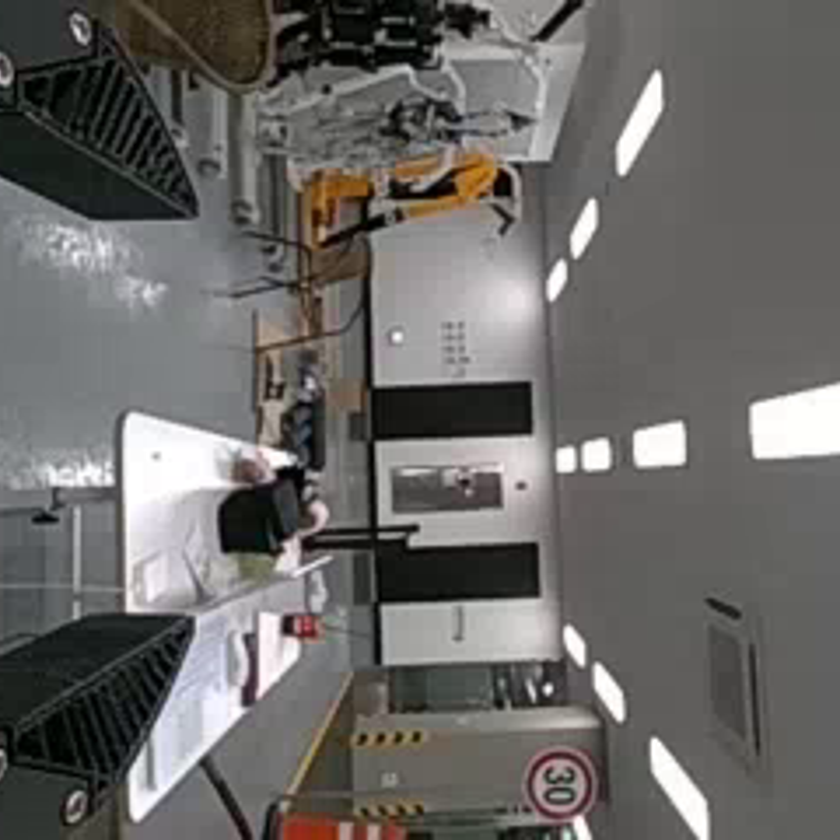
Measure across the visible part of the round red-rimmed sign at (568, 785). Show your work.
True span ≈ 46.1 cm
Endpoints: (526, 785), (596, 785)
Span in the image = 596 − 526 = 70 px
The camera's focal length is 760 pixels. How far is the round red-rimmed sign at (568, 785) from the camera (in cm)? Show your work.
Distance = focal length × true span / span in the image = 760 × 46.1 / 70 = 500.5 cm
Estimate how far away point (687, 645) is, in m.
4.840
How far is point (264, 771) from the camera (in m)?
4.775
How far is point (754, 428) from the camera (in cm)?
373.0
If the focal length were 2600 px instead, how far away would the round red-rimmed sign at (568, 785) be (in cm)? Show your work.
Distance = focal length × true span / span in the image = 2600 × 46.1 / 70 = 1712.3 cm
